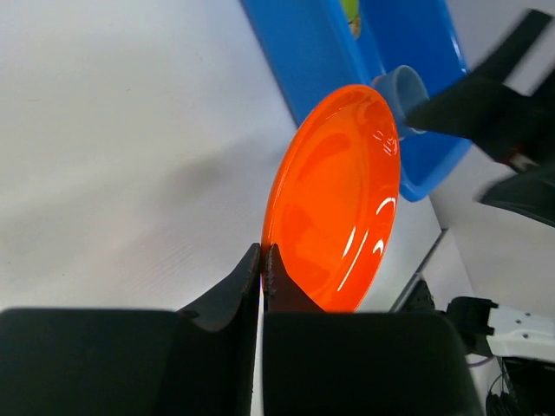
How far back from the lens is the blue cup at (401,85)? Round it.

43 cm.

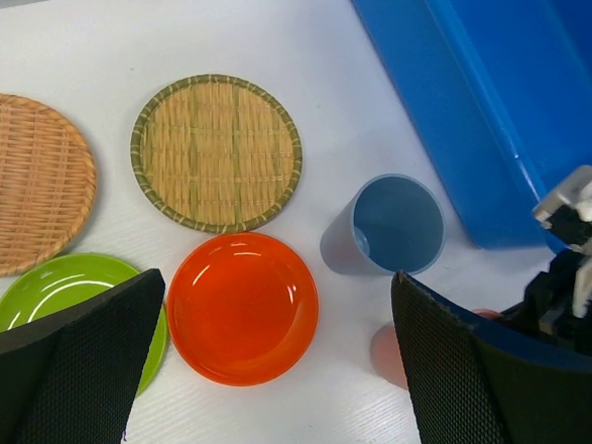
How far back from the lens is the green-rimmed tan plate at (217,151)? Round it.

43 cm.

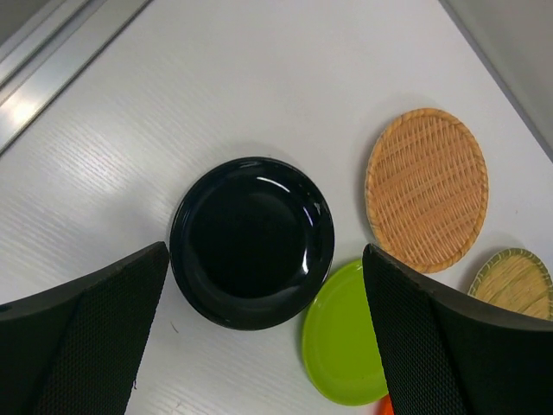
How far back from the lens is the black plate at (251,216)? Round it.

30 cm.

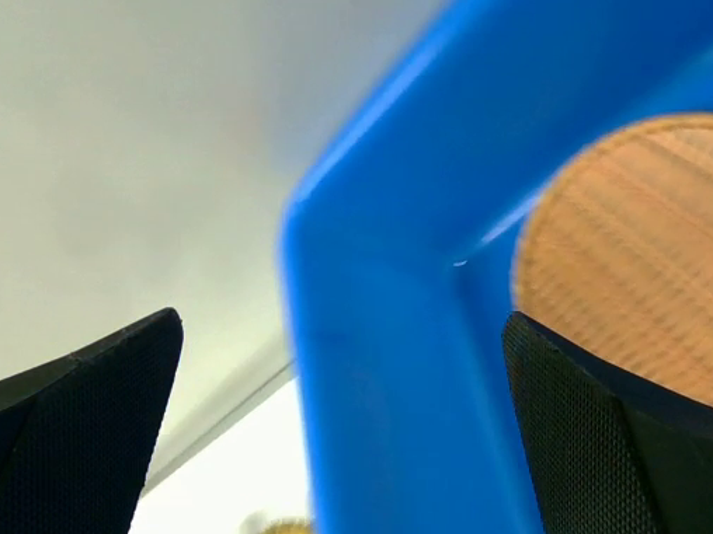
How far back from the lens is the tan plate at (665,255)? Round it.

31 cm.

